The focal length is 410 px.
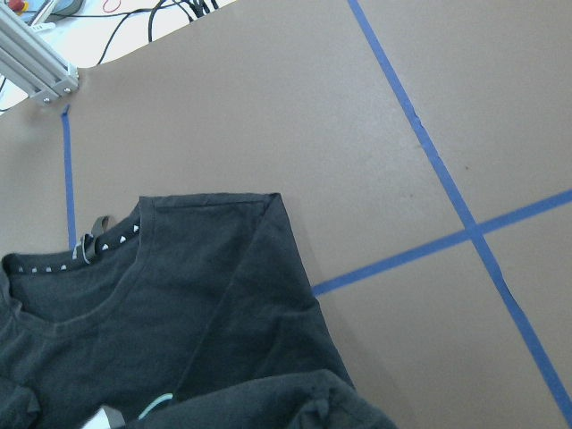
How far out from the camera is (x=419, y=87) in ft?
1.390

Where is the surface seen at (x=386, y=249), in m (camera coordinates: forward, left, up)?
(0.372, -0.089, -0.033)

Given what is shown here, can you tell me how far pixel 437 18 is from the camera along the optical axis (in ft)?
1.474

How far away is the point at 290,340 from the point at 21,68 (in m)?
0.467

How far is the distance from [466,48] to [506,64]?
4.4 centimetres

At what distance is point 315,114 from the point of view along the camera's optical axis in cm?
44.8

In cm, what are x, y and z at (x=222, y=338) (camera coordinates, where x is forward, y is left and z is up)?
(37.9, 5.9, -11.5)

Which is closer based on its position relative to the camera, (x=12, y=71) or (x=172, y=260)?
(x=172, y=260)

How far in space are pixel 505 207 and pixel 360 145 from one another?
145 millimetres

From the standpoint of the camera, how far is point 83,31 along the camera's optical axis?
803 mm

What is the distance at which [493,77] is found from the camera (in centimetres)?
40.4

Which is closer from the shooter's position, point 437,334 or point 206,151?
point 437,334

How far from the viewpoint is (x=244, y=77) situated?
497 millimetres

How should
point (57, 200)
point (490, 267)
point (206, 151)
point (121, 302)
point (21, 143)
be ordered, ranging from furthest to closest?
point (21, 143) → point (57, 200) → point (206, 151) → point (121, 302) → point (490, 267)

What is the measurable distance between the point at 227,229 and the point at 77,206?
20.6cm

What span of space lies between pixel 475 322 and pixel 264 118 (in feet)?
0.968

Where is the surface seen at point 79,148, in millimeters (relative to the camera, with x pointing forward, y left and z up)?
(530, 266, 83)

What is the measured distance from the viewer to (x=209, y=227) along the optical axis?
431mm

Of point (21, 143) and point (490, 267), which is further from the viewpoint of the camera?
point (21, 143)

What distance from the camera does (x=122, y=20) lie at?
78.1 centimetres

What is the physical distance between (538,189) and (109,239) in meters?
0.427

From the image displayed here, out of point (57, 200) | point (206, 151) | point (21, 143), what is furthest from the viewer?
point (21, 143)

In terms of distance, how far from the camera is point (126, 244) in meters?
0.448
